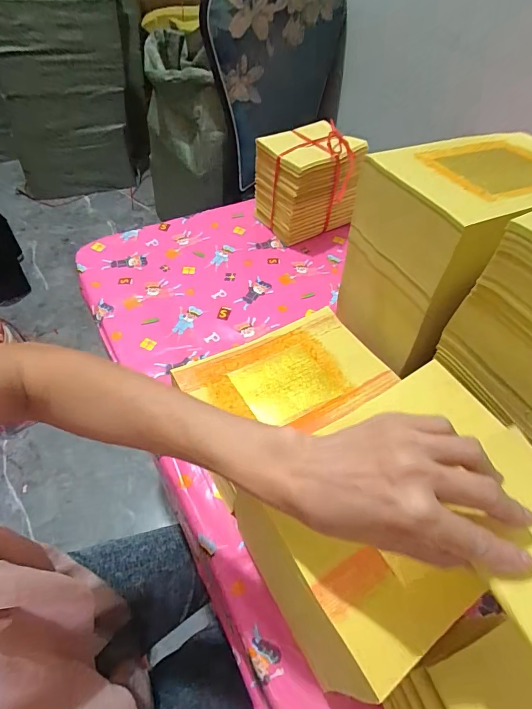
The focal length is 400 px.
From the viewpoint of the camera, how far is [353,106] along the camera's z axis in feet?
4.914

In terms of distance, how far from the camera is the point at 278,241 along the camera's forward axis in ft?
2.441

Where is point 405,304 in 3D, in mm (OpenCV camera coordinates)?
(165, -60, 480)

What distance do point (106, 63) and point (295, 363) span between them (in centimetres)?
182.2

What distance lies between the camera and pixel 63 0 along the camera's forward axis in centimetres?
149.4

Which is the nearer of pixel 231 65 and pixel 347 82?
pixel 231 65

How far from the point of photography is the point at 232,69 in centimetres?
109.0

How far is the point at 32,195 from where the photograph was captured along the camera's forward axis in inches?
81.87

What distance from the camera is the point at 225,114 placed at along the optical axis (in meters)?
1.207

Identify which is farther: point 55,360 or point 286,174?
point 286,174

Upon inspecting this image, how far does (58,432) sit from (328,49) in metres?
1.378

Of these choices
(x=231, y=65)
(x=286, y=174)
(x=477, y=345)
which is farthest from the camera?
(x=231, y=65)

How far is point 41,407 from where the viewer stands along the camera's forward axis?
29.4cm

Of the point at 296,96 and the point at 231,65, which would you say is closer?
the point at 231,65

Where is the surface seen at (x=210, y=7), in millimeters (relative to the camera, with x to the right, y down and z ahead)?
(-136, -847, 983)

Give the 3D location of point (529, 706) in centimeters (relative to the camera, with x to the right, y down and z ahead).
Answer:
(22.6, 30.2, 34.7)

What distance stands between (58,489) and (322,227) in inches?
41.18

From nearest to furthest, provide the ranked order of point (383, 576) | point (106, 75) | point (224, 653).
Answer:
point (383, 576)
point (224, 653)
point (106, 75)

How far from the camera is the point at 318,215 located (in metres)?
0.728

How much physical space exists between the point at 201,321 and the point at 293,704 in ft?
1.518

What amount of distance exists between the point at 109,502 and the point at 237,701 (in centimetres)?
77.2

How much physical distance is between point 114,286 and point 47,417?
387 millimetres

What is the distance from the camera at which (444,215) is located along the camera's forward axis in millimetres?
381
